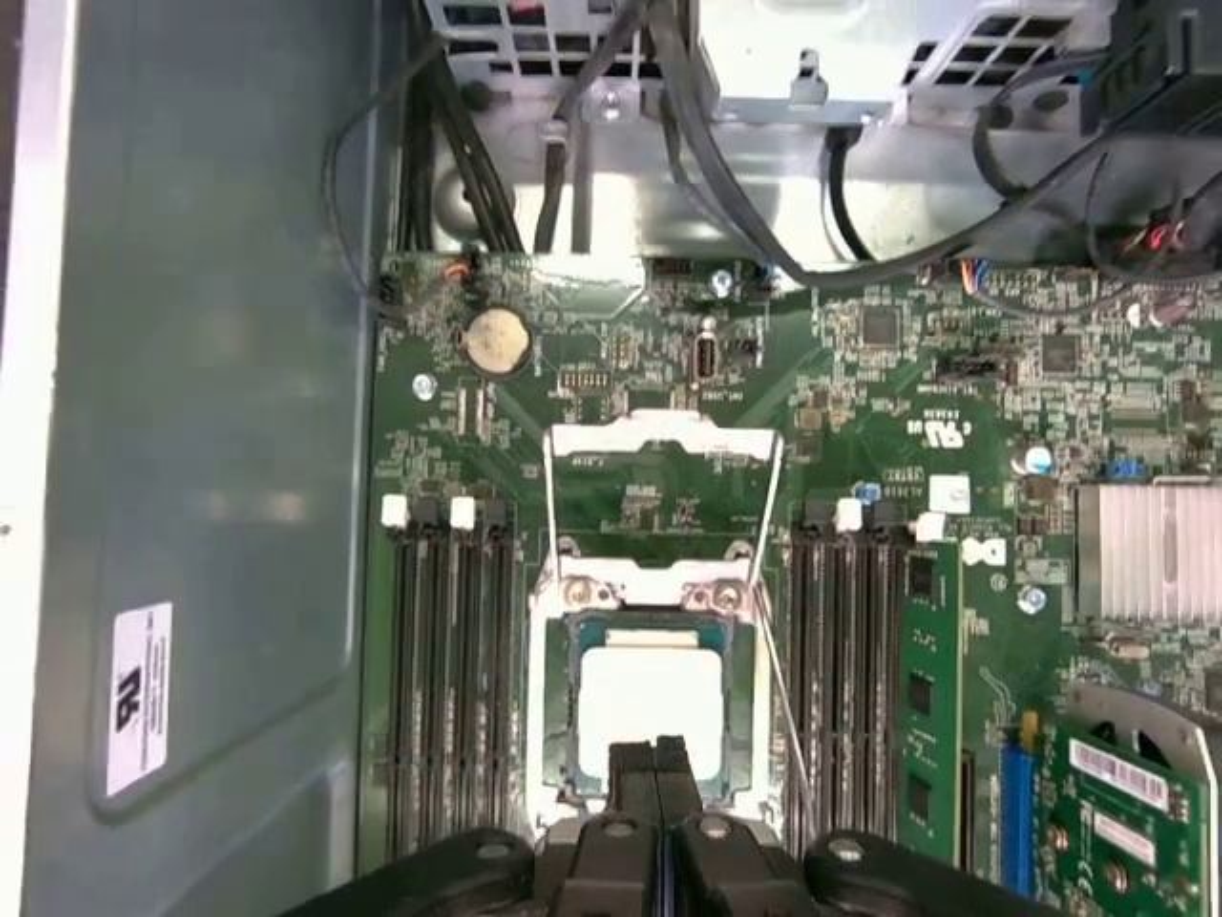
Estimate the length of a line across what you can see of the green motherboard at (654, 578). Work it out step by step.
Physical size ≈ 22.7 cm
Opposite edges: (367, 570), (1110, 592)
Size in the image = sqrt((1110 - 367)^2 + (592 - 570)^2) = 743 px
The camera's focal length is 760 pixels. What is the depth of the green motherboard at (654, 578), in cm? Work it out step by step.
Distance = focal length * physical size / size in the image = 760 * 22.7 / 743 = 23.2 cm
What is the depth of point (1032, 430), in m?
0.241
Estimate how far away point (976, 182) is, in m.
0.260
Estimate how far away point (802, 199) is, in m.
0.260
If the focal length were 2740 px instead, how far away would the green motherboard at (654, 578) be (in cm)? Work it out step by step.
Distance = focal length * physical size / size in the image = 2740 * 22.7 / 743 = 83.7 cm
